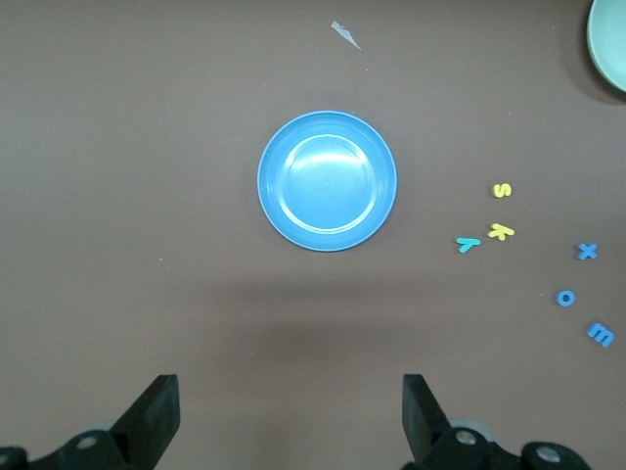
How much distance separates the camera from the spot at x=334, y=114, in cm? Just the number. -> 52.8
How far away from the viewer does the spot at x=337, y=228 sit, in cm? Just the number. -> 56.0
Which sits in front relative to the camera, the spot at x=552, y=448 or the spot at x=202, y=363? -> spot at x=552, y=448
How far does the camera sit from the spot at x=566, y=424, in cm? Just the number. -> 59.8
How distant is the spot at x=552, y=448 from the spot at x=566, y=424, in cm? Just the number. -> 65.3
